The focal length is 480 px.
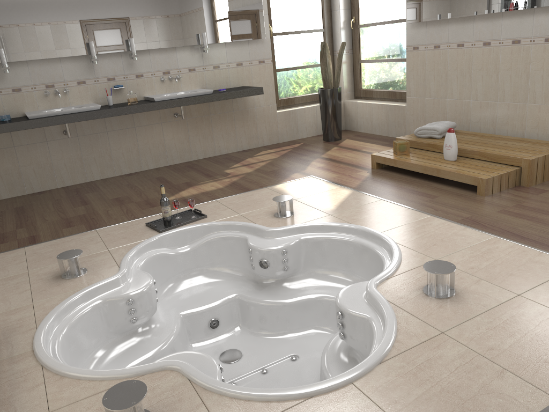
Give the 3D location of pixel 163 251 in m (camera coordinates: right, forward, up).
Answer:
(-0.78, 3.34, -0.32)

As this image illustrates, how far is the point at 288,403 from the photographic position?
1.69 m

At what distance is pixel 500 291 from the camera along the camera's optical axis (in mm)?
2265

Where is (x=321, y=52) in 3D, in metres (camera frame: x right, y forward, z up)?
(0.56, 5.65, 1.82)

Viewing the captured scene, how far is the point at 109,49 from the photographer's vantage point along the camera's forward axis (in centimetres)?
490

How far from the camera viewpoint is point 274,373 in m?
2.84

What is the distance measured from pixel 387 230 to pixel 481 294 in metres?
0.92

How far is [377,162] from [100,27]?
122 inches

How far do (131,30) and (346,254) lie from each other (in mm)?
3407

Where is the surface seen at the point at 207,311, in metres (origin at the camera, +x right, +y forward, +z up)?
(-0.45, 3.18, -0.71)

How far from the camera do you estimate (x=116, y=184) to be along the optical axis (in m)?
4.94

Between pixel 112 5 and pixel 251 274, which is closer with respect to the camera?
pixel 251 274

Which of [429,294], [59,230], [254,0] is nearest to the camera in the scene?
[429,294]

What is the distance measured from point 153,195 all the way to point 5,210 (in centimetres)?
138

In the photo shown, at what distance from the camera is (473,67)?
15.3 ft

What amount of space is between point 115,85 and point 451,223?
375 centimetres

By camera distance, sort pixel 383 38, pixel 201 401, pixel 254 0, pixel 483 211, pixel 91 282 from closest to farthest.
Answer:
pixel 201 401 < pixel 91 282 < pixel 483 211 < pixel 254 0 < pixel 383 38

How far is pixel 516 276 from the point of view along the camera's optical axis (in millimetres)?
2388

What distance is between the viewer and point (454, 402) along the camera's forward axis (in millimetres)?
1620

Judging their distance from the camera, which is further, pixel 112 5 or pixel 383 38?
pixel 383 38

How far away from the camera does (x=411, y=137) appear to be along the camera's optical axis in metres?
4.73

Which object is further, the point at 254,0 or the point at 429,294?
the point at 254,0

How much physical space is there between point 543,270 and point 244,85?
13.8 feet
